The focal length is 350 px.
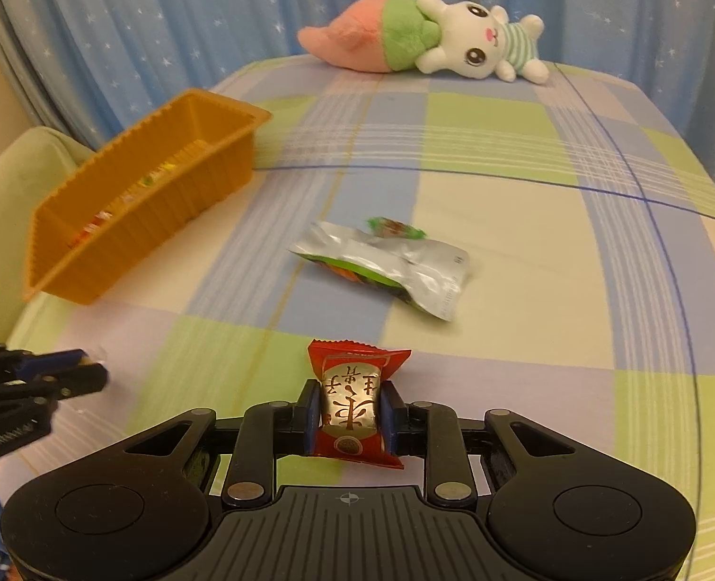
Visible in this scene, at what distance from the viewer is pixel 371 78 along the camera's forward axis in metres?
0.453

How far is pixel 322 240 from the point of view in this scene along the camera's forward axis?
9.08 inches

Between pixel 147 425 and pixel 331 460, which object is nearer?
pixel 331 460

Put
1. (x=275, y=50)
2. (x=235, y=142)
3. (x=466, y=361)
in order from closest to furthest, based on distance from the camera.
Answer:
(x=466, y=361) < (x=235, y=142) < (x=275, y=50)

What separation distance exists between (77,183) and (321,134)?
312mm

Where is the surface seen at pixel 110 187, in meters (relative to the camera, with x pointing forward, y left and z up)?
(0.357, 0.312, 0.136)

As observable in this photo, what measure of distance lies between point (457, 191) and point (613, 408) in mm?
201

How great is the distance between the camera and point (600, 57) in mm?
449

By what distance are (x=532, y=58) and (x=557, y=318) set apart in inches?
16.51

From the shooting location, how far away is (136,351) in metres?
0.228

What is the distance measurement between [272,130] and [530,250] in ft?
1.054

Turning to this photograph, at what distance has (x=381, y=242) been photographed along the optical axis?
0.725 feet

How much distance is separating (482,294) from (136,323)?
259 mm

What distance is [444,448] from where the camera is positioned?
72mm

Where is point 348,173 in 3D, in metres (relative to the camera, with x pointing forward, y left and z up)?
(0.310, 0.008, 0.106)

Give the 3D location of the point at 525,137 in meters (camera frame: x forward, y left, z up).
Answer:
(0.315, -0.174, 0.160)

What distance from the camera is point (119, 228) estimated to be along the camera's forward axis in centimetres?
24.3

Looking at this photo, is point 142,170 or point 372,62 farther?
point 372,62

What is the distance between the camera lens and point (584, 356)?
0.179 meters

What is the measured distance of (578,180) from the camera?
26.8 centimetres

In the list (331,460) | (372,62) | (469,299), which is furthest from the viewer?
(372,62)

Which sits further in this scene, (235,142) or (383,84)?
(383,84)

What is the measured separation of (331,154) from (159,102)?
35.76 inches
